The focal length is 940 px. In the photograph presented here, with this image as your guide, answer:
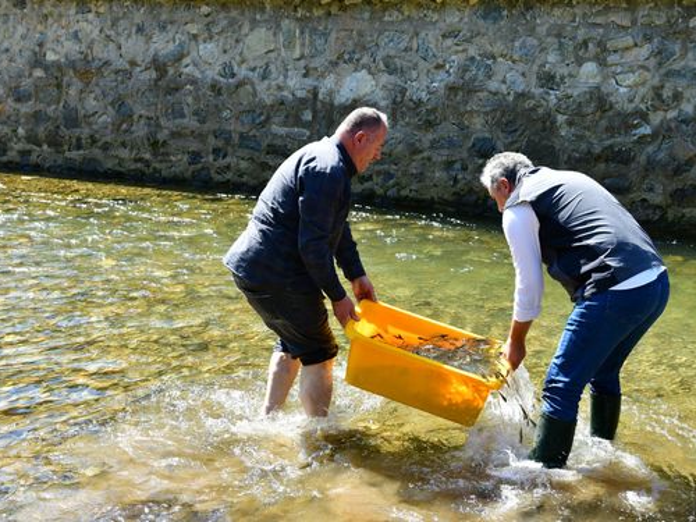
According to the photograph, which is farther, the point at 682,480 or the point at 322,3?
the point at 322,3

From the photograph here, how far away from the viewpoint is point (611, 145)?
905 centimetres

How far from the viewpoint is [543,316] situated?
20.4 feet

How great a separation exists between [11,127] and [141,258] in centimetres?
569

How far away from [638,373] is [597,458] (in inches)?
51.3

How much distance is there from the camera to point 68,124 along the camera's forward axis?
11903mm

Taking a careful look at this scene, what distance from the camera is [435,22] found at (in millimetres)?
9776

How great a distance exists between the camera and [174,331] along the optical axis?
5.60 metres

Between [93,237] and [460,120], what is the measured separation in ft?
12.8

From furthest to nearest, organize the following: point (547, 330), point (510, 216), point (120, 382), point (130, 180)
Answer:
point (130, 180), point (547, 330), point (120, 382), point (510, 216)

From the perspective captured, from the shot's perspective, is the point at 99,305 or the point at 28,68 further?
the point at 28,68

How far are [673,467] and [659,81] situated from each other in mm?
5705

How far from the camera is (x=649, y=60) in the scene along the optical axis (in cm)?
885

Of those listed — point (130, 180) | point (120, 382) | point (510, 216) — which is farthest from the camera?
point (130, 180)

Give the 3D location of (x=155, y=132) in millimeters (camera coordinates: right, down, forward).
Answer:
(-2334, -1551, 11434)

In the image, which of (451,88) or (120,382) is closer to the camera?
(120,382)

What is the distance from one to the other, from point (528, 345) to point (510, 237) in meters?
2.12

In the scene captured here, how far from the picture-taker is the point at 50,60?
1188 cm

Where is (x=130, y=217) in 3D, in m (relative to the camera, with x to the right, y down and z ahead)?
(-2.12, -0.42, 9.19)

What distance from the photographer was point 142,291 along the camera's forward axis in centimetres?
647

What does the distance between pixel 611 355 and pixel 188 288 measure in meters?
3.47

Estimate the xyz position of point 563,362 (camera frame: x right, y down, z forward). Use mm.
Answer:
(836, 395, 3627)

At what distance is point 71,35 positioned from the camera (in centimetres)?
1175
